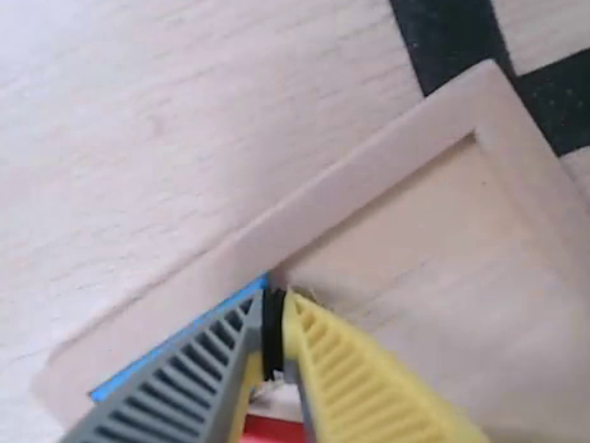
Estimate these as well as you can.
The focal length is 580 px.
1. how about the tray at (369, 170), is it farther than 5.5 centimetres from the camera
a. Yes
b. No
a.
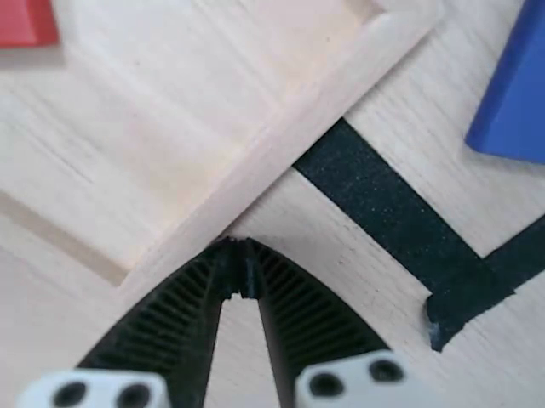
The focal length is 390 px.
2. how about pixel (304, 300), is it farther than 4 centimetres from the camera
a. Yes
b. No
a.
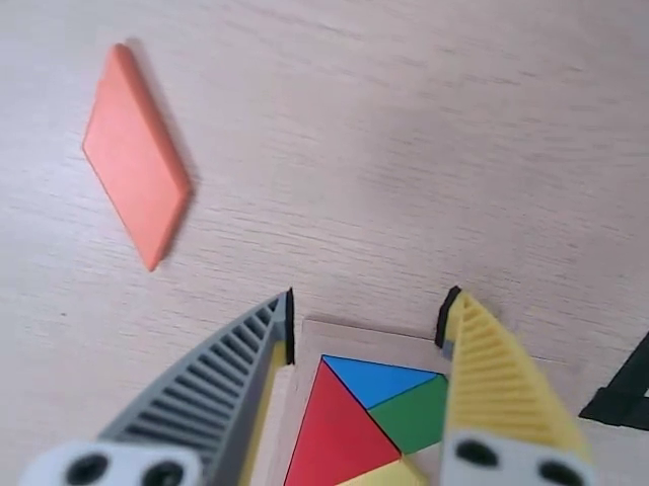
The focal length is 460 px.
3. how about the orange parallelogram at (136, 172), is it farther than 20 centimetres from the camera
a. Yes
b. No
b.
